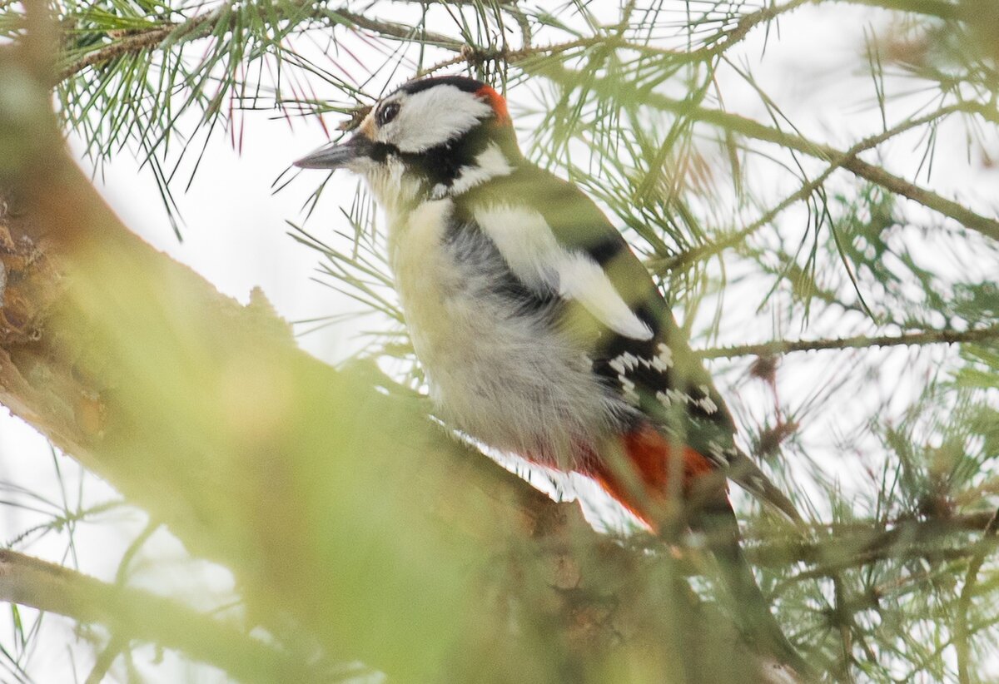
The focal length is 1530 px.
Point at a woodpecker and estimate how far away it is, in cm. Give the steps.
Pixel: (546, 319)
Endpoints: (375, 108), (794, 663)
Apparent size = √((794 - 375)² + (663 - 108)²) = 695 px
Physical size ≈ 20.0 cm
Distance = focal length · physical size / apparent size = 1530 · 20.0 / 695 = 44.0 cm
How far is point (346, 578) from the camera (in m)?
0.280
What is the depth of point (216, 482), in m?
0.307
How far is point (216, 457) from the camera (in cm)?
30.5
